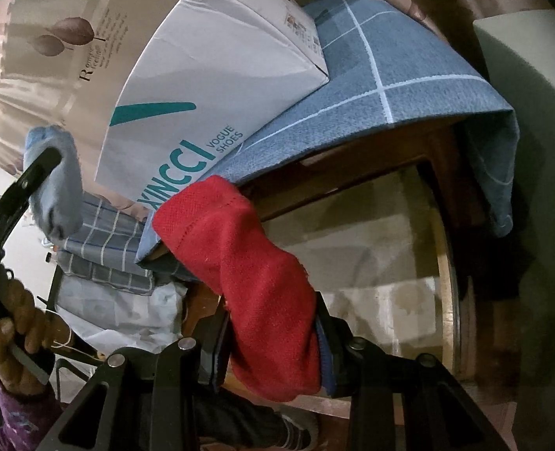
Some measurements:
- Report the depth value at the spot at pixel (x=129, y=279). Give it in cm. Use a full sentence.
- Along the camera's viewing axis, the spot at pixel (x=129, y=279) is 102.5 centimetres out.
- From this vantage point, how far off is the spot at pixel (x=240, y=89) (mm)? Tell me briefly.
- The spot at pixel (x=240, y=89) sits 153 millimetres from the camera.
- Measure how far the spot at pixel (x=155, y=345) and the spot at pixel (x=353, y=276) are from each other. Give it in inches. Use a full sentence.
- The segment joining the spot at pixel (x=155, y=345) and the spot at pixel (x=353, y=276) has a length of 45.0 inches.
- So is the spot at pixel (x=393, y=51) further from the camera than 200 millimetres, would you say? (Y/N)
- N
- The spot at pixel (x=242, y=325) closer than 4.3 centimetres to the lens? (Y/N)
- N
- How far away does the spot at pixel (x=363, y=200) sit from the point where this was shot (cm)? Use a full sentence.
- Relative to the camera, the spot at pixel (x=363, y=200) sits at a depth of 36.5 centimetres.
